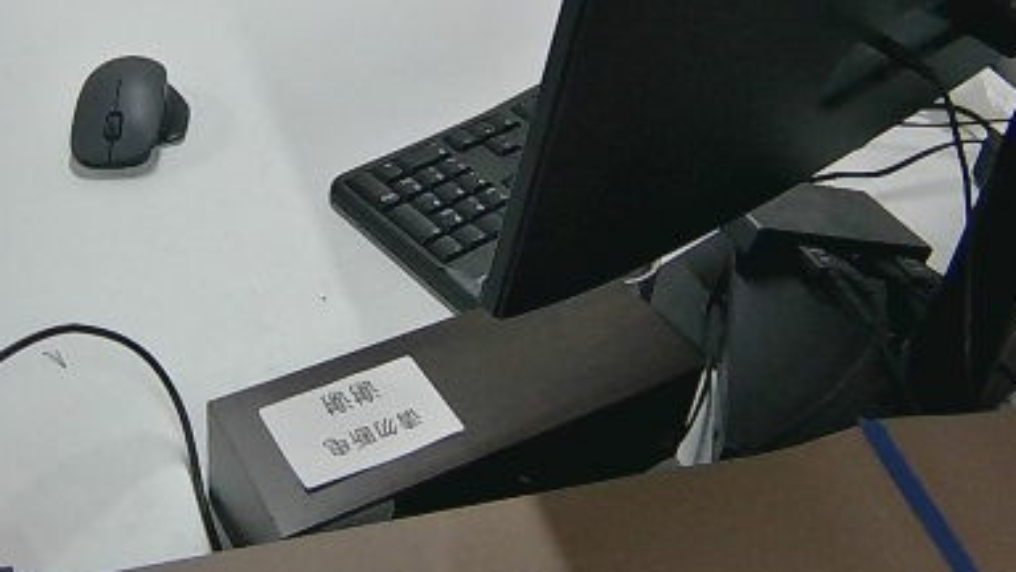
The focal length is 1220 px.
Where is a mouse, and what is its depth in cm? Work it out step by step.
Position in the image: (128, 112)
Endpoints: (75, 112), (189, 112)
Apparent size = 189 − 75 = 114 px
Physical size ≈ 7.7 cm
Distance from the camera = focal length × physical size ÷ apparent size = 1220 × 7.7 ÷ 114 = 82.4 cm
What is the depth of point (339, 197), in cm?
77.0
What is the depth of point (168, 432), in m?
0.623
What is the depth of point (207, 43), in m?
0.922
